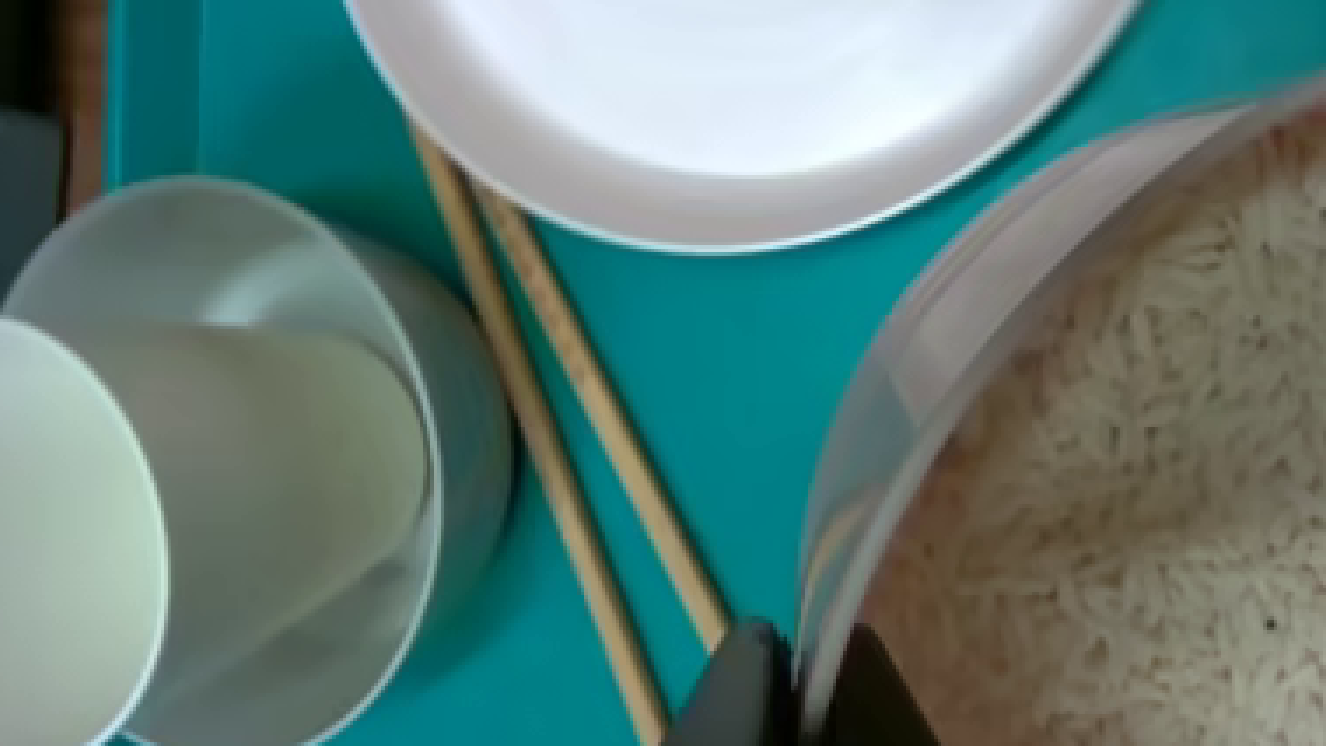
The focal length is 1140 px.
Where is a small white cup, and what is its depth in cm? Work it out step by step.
Position in the image: (120, 488)
Opposite edges: (119, 728), (137, 322)
Size in pixels = sqrt((137 - 119)^2 + (728 - 322)^2) = 406 px
Real size ≈ 6.8 cm
Distance = focal length * real size / size in pixels = 1140 * 6.8 / 406 = 19.1 cm
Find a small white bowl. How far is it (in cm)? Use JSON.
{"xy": [190, 250], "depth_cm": 26.0}
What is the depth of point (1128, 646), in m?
0.120
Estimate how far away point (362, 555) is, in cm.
23.1
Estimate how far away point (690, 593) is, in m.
0.244
